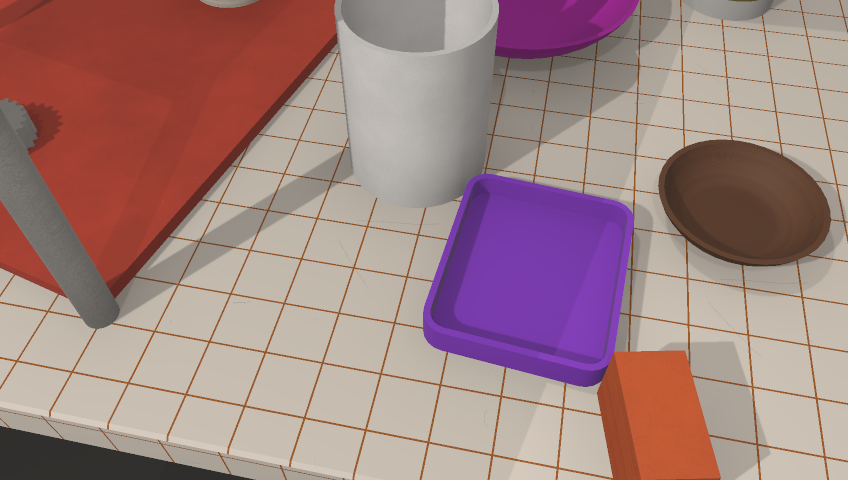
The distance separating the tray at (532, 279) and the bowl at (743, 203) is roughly 0.127 m.
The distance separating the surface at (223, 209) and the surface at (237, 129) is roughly 0.054 m.
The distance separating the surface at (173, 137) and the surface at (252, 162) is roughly 0.047 m.
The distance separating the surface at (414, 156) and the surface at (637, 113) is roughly 0.158 m.
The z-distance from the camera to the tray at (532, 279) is 0.358 m.
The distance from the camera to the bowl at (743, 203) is 0.388 m.
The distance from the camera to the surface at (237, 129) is 0.416 m.
